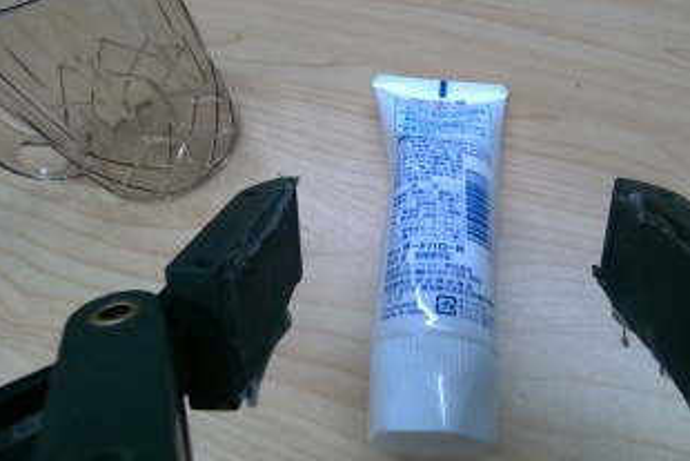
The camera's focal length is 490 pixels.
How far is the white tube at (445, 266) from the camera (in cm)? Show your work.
True size ≈ 3.6 cm
Edges: (380, 265), (492, 267)
Size in the image = √((492 − 380)² + (267 − 265)²) = 112 px
Distance from the camera = focal length × true size / size in the image = 490 × 3.6 / 112 = 15.8 cm
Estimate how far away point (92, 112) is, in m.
0.17
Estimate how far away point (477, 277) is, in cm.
15.0
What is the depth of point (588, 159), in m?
0.21
